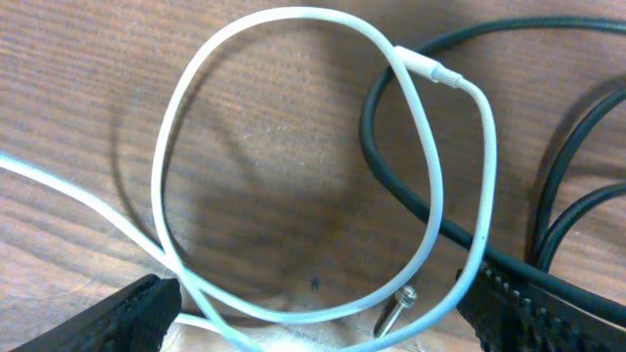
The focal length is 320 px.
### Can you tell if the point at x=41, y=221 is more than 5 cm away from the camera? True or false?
true

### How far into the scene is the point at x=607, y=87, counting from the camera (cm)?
12.5 cm

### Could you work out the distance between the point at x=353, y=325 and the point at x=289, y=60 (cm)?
10.5 cm

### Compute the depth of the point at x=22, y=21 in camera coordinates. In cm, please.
12.8 cm

